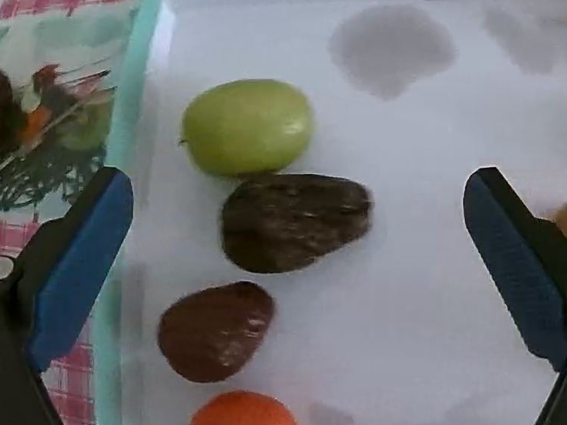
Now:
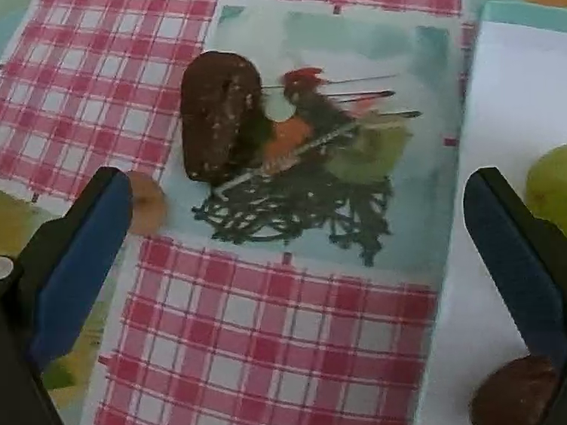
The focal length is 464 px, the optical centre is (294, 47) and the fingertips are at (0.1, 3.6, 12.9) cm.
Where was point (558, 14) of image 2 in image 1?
out of view
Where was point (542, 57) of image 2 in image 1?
[234, 13]
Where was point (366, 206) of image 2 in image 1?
[87, 167]
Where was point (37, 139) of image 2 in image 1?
out of view
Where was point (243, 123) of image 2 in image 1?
out of view
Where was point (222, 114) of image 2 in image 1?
out of view
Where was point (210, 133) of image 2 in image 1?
out of view
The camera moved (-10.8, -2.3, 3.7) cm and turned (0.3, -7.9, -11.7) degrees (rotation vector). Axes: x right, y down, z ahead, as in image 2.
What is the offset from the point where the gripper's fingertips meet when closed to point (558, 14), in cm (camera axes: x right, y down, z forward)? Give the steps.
In image 1: out of view, so can't triangulate
Depth by eye ≈ 17.5 cm
Right of the camera ≈ 11.3 cm
Down from the camera ≈ -1.4 cm
From the fingertips = (right, down, depth) - fingertips = (11.3, -1.4, 17.5) - (0.1, 3.6, 12.9) = (11.2, -5.0, 4.6) cm
Is that point where the fingertips would close? no
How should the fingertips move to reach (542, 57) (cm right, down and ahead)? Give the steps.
In image 1: (234, 13)
Lens distortion: too large to triangulate
Depth by eye ≈ 19.2 cm
Right of the camera ≈ 11.4 cm
Down from the camera ≈ 0.5 cm
From the fingertips = (right, down, depth) - fingertips = (11.4, 0.5, 19.2) - (0.1, 3.6, 12.9) = (11.3, -3.1, 6.3) cm
Is that point where the fingertips would close? no
